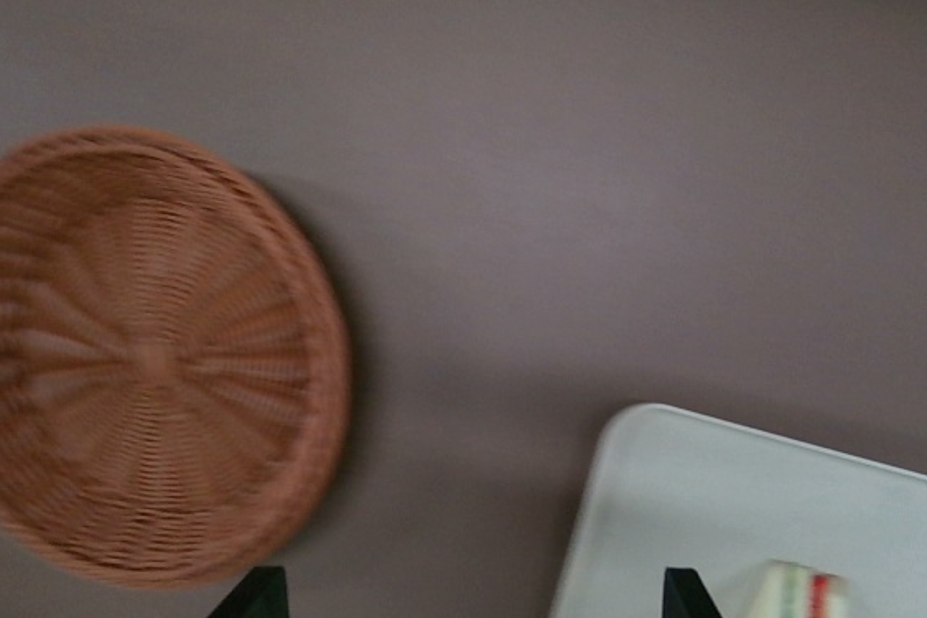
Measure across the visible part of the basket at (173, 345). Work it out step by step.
Real span ≈ 27.7 cm
Edges: (172, 137), (172, 585)
Span in the image = 585 - 137 = 448 px
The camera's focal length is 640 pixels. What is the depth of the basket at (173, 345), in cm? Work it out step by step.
Depth = focal length * real span / span in the image = 640 * 27.7 / 448 = 39.6 cm
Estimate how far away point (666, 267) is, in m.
0.403
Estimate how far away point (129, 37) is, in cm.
41.9
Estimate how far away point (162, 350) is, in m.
0.434
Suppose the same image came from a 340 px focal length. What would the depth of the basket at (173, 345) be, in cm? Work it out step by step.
Depth = focal length * real span / span in the image = 340 * 27.7 / 448 = 21.0 cm
